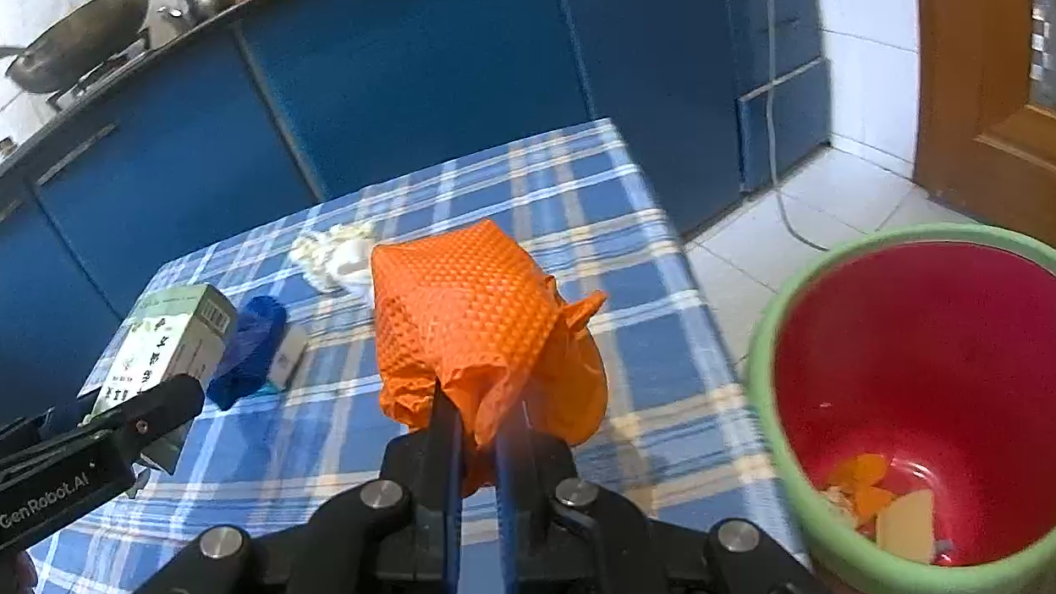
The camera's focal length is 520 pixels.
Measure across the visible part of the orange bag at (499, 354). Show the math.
Actual span ≈ 5.8 cm
Edges: (378, 362), (597, 348)
Apparent span = √((597 - 378)² + (362 - 348)²) = 219 px
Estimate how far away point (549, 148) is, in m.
0.459
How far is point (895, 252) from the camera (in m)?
0.268
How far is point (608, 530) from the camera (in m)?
0.068
